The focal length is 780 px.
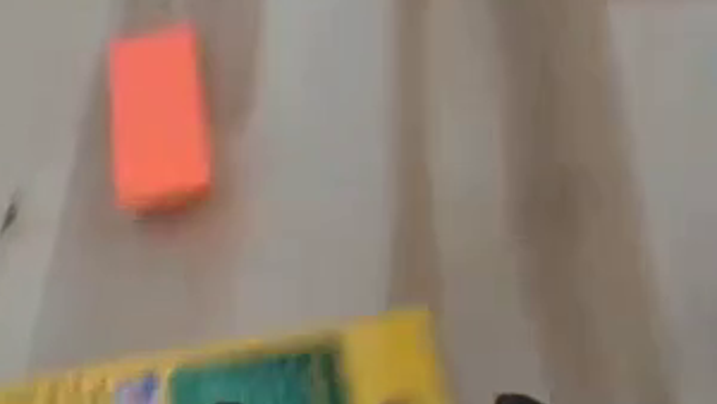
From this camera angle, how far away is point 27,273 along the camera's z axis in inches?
6.76

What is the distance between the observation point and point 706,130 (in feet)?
0.604

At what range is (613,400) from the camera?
0.149 metres

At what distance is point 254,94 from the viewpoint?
19.8 cm

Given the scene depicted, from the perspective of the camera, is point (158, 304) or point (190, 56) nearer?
point (158, 304)

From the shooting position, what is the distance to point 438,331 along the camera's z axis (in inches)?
6.27

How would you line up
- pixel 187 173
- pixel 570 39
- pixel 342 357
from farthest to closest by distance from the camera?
pixel 570 39 → pixel 187 173 → pixel 342 357

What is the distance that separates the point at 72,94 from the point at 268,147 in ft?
0.185

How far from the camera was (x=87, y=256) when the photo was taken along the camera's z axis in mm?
173

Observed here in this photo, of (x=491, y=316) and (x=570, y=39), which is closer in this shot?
(x=491, y=316)

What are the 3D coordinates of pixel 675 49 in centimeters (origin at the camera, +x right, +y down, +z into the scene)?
(7.6, -3.6, 19.8)

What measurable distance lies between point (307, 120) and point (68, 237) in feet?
0.208

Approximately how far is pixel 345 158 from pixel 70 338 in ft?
0.244

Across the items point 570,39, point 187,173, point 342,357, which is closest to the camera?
point 342,357

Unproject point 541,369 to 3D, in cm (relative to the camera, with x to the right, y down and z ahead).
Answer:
(3.6, 3.3, 15.3)

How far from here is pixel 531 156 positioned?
183mm

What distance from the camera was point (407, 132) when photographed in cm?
18.8

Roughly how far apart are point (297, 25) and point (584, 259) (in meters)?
0.097

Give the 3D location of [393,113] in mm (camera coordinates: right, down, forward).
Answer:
(8, -21, 192)

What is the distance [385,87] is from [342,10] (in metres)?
0.029

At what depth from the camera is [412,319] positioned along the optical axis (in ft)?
0.515

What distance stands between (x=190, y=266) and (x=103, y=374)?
0.033 meters

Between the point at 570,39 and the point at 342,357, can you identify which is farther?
the point at 570,39
